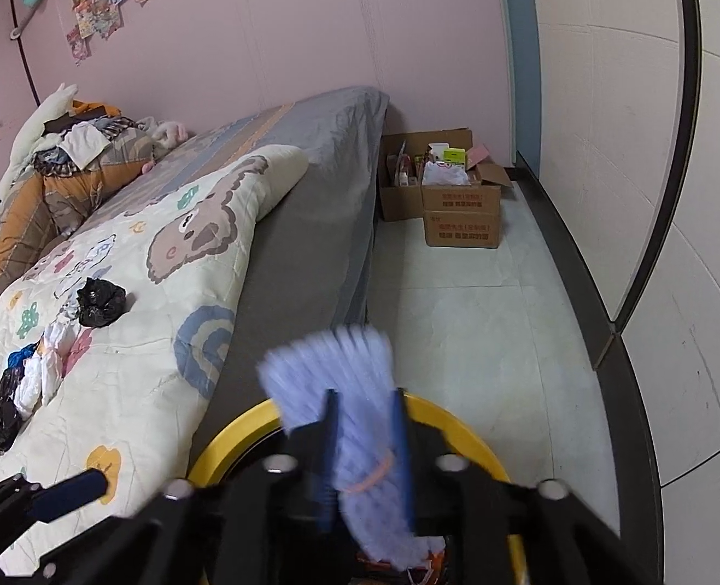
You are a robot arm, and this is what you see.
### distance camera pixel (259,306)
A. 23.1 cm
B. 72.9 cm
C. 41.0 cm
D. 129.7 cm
C.

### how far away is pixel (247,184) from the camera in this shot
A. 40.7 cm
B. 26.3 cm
A.

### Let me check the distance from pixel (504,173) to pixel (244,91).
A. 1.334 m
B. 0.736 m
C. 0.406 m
A.

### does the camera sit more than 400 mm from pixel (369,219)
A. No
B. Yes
B.

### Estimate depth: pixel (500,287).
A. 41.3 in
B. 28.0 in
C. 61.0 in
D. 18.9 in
A.

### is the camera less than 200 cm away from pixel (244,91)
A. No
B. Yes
B.

